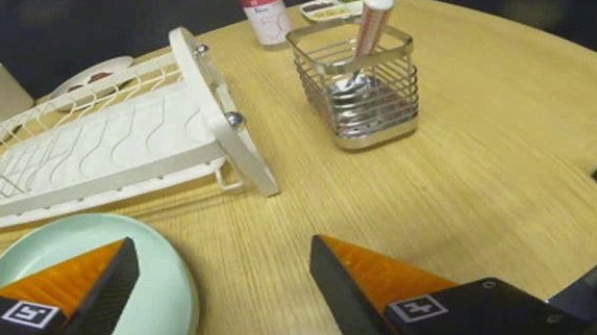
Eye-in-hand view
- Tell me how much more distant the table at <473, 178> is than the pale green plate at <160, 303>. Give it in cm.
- Roughly 3.1 cm.
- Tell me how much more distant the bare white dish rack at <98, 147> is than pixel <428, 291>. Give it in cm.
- Roughly 27.8 cm.
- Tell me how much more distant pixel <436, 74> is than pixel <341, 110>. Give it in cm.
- Roughly 7.5 cm.
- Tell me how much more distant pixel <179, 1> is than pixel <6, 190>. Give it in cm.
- Roughly 33.5 cm.
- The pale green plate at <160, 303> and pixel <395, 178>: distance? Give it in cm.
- Roughly 18.6 cm.
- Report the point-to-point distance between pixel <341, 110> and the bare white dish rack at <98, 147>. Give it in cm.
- Roughly 31.4 cm.
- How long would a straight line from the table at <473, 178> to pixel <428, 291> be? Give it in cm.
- Roughly 14.7 cm.
